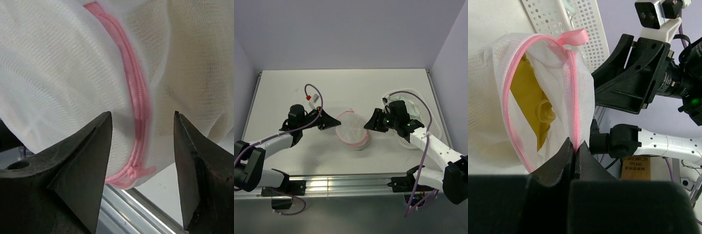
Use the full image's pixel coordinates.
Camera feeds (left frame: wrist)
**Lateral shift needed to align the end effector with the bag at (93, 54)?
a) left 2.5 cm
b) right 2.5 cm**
a

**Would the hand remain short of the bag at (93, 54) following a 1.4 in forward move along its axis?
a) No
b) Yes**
a

